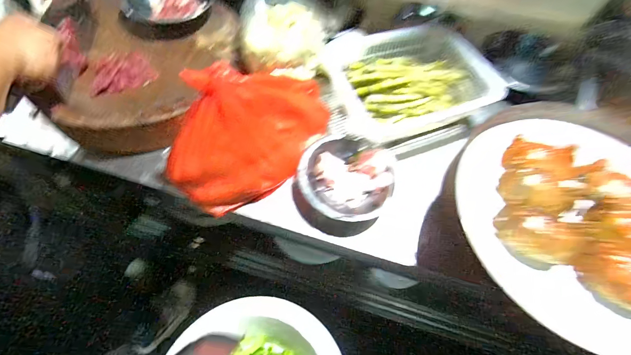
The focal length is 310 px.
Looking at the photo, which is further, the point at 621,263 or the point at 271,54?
the point at 271,54

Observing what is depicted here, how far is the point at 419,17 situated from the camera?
32.29 inches

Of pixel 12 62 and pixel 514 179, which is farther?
pixel 514 179

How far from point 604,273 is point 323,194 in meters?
0.402

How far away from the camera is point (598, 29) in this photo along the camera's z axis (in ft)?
2.868

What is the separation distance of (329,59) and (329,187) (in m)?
0.274

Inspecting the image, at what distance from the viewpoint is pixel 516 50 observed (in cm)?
74.1

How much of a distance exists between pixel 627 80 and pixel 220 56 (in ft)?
3.073

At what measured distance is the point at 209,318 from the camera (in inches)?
19.88

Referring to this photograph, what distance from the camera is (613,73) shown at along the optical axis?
0.787m

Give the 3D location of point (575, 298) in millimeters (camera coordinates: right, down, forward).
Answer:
(342, 159, 412)

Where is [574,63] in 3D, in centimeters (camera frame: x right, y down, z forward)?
(61.3, -27.1, 74.1)

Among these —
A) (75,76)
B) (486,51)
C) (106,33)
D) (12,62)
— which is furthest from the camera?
(486,51)

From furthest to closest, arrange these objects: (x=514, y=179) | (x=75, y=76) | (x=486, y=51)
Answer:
(x=486, y=51)
(x=75, y=76)
(x=514, y=179)

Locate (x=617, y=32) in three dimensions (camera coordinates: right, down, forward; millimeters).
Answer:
(792, -381, 821)

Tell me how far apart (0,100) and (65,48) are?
10.19 inches

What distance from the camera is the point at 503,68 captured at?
75.3 centimetres

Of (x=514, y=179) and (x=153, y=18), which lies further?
(x=153, y=18)

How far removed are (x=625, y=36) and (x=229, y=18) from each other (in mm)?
985

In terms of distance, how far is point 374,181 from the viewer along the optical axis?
56.4 cm

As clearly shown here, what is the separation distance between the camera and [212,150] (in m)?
0.464

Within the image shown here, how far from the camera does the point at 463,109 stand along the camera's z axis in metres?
0.602

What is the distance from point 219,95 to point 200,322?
35.6 cm
